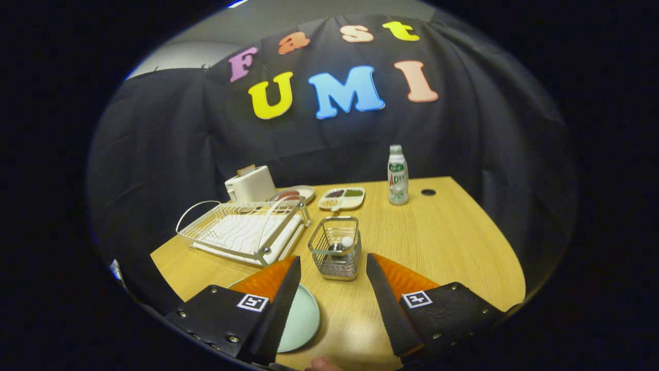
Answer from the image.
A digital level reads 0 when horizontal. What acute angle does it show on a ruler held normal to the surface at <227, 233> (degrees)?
90°
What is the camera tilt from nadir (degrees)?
70°
